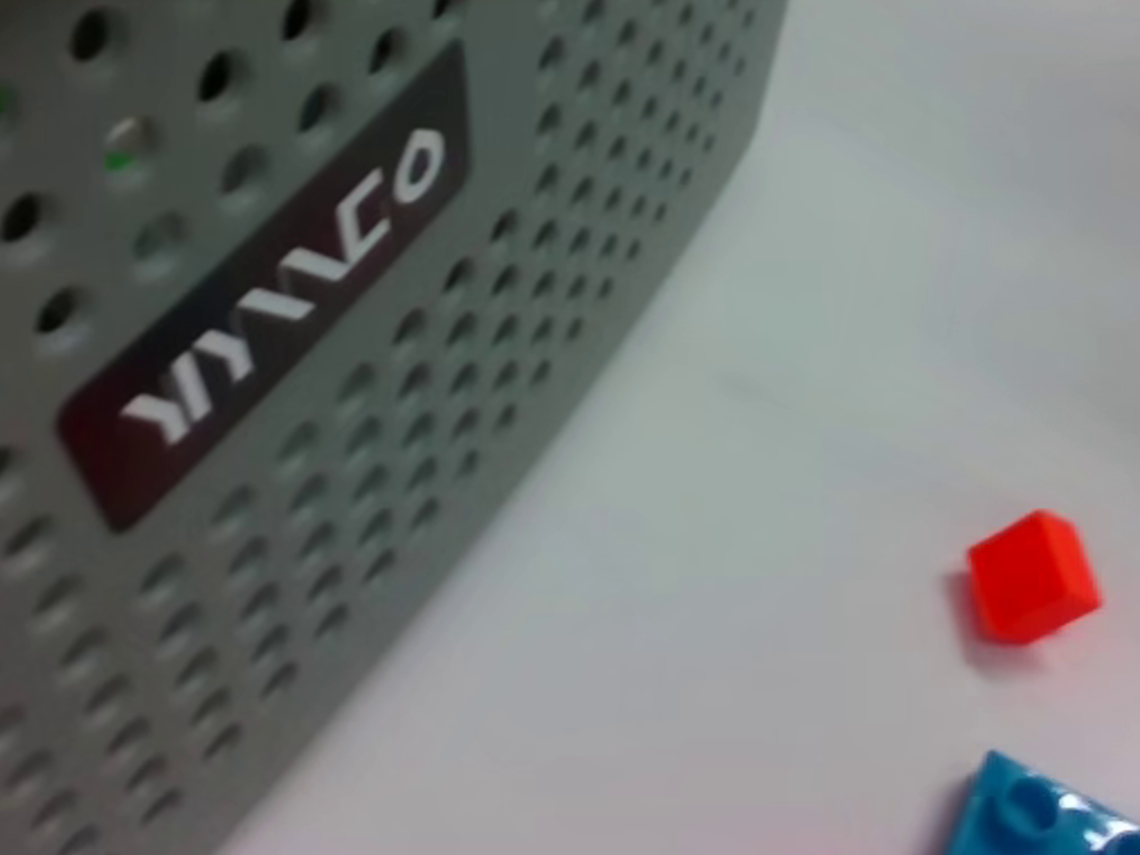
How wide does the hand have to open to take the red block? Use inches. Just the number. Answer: 0.7
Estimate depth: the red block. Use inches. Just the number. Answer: 8.7
